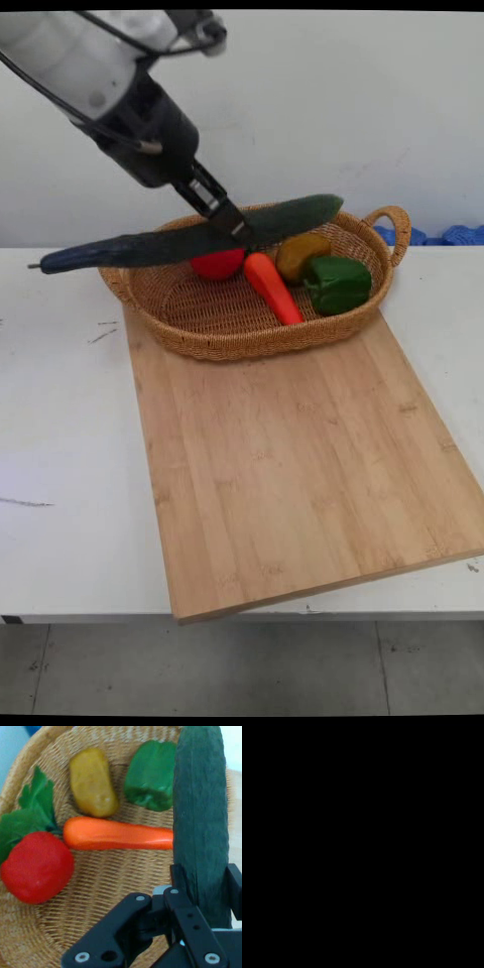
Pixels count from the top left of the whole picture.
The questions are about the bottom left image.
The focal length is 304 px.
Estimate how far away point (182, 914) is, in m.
0.111
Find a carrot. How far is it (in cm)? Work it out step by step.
Pixel: (113, 834)
Endpoints: (118, 822), (118, 849)
Span in pixels = 849 - 822 = 27 px
True span ~ 3.5 cm
Distance from the camera = focal length * true span / span in pixels = 304 * 3.5 / 27 = 39.4 cm
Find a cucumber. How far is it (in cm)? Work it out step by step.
Pixel: (201, 821)
Endpoints: (172, 828), (227, 826)
Span in pixels = sqrt((227 - 172)**2 + (828 - 826)**2) = 55 px
True span ~ 3.1 cm
Distance from the camera = focal length * true span / span in pixels = 304 * 3.1 / 55 = 17.1 cm
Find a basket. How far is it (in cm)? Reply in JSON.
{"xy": [108, 887], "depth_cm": 39.4}
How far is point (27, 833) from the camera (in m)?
0.371
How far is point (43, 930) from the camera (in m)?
0.375
